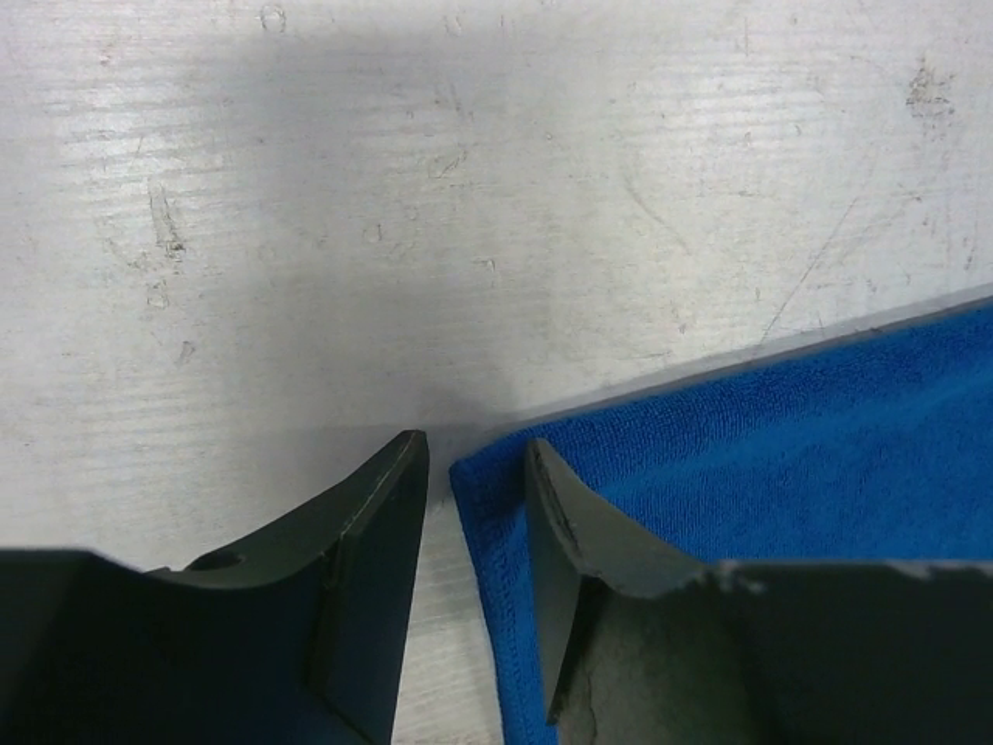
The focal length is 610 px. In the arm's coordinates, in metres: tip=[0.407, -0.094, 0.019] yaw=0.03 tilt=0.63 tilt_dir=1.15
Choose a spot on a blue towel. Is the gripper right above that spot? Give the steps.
Blue towel: pixel (849, 450)
Spot straight below the gripper: (465, 437)
Error right in the picture ≈ 0.123 m
Error up in the picture ≈ -0.017 m
Picture right, in the arm's axes = (cos(yaw), sin(yaw)) = (cos(0.03), sin(0.03)) = (1.000, 0.030)
Picture up, in the arm's axes = (-sin(yaw), cos(yaw)) = (-0.030, 1.000)
Move = error right × picture right + error up × picture up = 0.123 × (1.000, 0.030) + (-0.017) × (-0.030, 1.000) = (0.124, -0.013) m
Target = tip + move = (0.407, -0.094) + (0.124, -0.013) = (0.531, -0.107) m
Length of the move = √(0.124² + (-0.013)²) = 0.125 m
Lined up (within 0.02 m)? 0.125 ≥ 0.02, so no
